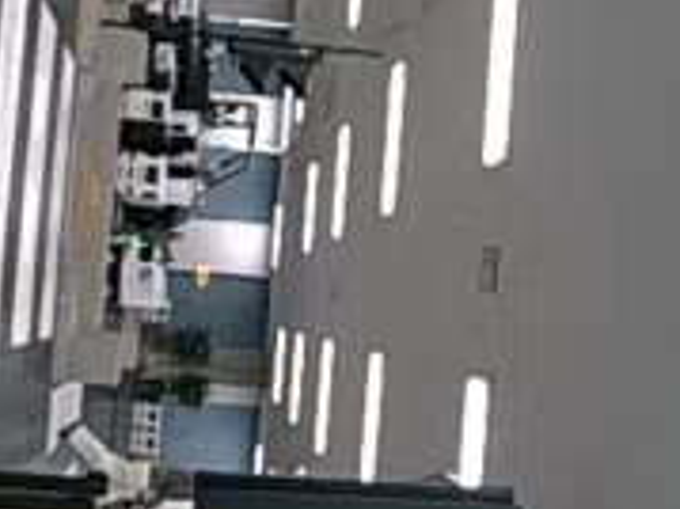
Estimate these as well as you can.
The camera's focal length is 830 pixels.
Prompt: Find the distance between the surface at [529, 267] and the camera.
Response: around 163.6 in

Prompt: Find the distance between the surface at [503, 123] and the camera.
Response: around 184.1 in

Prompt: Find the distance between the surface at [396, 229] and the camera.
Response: around 262.2 in

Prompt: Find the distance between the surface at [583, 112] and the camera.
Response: around 149.0 in

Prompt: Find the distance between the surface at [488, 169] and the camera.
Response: around 190.7 in

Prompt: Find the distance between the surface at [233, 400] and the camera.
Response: around 486.9 in

